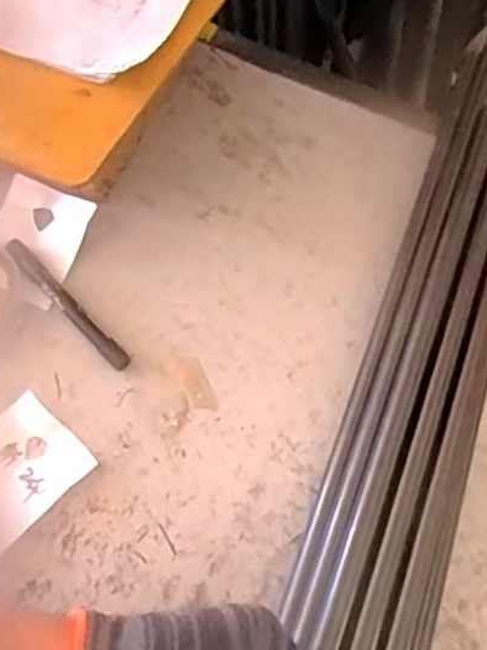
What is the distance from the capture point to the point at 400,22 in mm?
1064

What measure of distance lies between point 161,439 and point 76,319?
112 millimetres

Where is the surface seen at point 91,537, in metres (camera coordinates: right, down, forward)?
(-0.101, 0.141, 0.471)

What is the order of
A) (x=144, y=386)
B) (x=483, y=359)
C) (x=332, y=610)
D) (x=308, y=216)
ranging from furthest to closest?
1. (x=308, y=216)
2. (x=144, y=386)
3. (x=483, y=359)
4. (x=332, y=610)

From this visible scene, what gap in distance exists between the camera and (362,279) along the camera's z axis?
556 mm

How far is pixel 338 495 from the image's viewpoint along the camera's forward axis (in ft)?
1.442

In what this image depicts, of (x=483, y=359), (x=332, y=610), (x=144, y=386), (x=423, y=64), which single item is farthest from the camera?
(x=423, y=64)

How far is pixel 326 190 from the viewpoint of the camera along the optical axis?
0.592 meters

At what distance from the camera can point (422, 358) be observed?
18.09 inches

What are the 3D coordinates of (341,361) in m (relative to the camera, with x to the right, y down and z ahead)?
(0.071, 0.027, 0.527)

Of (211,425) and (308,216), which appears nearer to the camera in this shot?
(211,425)

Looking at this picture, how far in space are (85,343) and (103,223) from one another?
0.109m

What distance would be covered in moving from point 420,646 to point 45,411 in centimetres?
28.3

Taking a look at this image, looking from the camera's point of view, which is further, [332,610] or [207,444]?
[207,444]

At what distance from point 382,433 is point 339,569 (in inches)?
3.31

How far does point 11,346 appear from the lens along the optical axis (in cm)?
52.2

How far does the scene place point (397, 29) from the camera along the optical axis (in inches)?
41.92

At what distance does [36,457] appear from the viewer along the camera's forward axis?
1.609ft

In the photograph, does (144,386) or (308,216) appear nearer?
(144,386)

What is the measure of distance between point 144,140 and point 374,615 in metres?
0.411

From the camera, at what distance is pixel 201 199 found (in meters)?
0.589

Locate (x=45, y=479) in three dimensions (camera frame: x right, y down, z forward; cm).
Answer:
(-13.6, 10.5, 48.3)

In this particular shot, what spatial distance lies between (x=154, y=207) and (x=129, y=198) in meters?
0.024
